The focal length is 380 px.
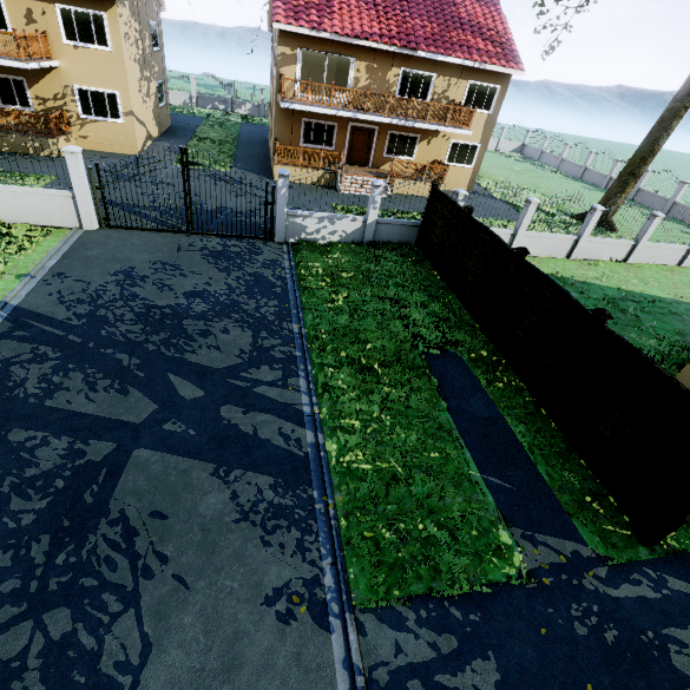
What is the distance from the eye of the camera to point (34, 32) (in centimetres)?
1636

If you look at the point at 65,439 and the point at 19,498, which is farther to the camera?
the point at 65,439

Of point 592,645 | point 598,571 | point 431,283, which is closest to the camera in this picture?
point 592,645

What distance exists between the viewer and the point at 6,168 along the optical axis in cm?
1566

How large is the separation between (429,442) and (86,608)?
5758mm

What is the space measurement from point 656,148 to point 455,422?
22.0 meters

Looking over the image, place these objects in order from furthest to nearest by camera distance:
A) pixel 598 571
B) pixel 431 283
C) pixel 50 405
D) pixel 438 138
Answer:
pixel 438 138, pixel 431 283, pixel 50 405, pixel 598 571

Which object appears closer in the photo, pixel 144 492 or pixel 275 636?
pixel 275 636

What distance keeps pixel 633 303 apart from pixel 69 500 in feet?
57.2

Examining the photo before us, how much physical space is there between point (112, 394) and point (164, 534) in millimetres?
3155

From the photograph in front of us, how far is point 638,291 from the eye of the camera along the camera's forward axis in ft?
49.6

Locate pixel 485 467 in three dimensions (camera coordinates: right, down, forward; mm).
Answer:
(2628, 2294, 7197)

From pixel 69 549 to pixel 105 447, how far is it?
1.65 m

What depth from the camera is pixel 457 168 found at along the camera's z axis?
23.7 m

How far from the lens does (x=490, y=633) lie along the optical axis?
5.12 meters

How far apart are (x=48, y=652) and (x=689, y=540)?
9.46 m

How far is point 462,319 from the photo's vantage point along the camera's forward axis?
11373 mm

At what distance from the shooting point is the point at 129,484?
5.94 metres

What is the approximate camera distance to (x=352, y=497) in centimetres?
642

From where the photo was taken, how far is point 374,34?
1841 cm

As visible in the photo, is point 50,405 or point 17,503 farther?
point 50,405

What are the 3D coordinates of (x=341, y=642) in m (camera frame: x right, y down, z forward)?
(-0.05, 3.75, 4.87)

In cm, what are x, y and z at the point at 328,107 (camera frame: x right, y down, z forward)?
(-82, -1161, 1818)
